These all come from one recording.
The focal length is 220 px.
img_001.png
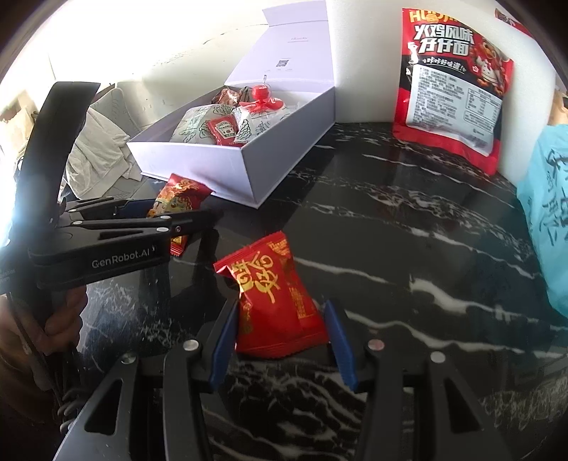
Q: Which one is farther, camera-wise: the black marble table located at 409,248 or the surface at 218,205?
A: The surface at 218,205
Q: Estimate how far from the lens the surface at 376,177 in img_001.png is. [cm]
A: About 19.4 cm
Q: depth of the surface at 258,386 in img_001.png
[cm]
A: About 10.6 cm
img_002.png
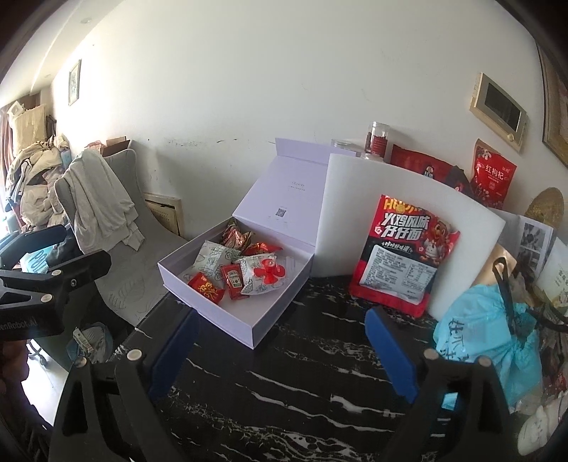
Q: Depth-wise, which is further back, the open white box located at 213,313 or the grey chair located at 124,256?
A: The grey chair
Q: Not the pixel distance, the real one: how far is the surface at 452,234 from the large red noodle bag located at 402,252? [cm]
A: About 10.7 cm
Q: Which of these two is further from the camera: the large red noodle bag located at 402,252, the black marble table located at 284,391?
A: The large red noodle bag
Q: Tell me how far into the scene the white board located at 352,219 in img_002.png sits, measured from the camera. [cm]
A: About 36.9 cm
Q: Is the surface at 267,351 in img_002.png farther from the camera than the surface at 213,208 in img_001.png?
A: Yes
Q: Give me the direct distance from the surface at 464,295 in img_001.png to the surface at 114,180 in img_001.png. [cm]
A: About 96.0 cm
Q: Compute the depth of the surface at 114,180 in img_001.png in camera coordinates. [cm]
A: About 61.9 cm
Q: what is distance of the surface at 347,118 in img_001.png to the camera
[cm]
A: About 26.7 cm
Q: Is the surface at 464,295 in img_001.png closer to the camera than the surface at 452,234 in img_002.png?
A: Yes
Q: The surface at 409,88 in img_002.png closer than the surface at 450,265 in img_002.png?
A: No
